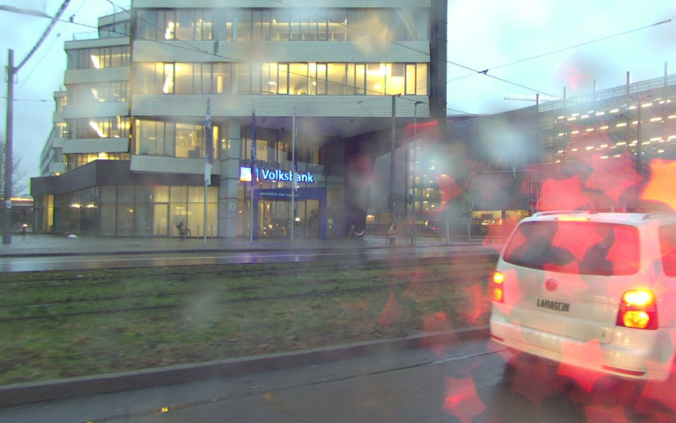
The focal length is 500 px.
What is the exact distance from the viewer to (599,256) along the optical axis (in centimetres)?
440

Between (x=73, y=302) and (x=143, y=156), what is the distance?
96.3 ft

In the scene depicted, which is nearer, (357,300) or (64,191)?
(357,300)

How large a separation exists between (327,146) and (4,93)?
27.0 meters

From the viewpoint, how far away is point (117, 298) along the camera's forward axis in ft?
26.9

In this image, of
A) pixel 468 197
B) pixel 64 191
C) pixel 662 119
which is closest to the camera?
pixel 468 197

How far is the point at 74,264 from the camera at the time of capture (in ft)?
42.0

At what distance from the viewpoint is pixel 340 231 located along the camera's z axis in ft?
141

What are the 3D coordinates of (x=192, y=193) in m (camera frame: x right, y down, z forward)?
(-11.16, -1.34, 37.65)

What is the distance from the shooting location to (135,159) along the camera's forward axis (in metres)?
34.5

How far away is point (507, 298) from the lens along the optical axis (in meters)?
5.03

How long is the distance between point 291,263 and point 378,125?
25.6 meters

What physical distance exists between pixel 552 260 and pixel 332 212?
38396 millimetres

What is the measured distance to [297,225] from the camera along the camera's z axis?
4466 cm

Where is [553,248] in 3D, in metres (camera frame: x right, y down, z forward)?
(1.99, 0.33, 4.70)

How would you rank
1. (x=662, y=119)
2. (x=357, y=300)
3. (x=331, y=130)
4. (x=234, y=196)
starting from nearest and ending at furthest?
1. (x=357, y=300)
2. (x=234, y=196)
3. (x=331, y=130)
4. (x=662, y=119)

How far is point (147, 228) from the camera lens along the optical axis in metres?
37.3

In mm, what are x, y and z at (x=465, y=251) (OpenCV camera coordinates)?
(5838, 1775, 23119)

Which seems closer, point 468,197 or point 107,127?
point 468,197

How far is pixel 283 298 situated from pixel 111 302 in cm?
271

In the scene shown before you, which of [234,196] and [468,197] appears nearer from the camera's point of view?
[234,196]

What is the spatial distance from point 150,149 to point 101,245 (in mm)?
18566

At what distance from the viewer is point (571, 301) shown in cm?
448
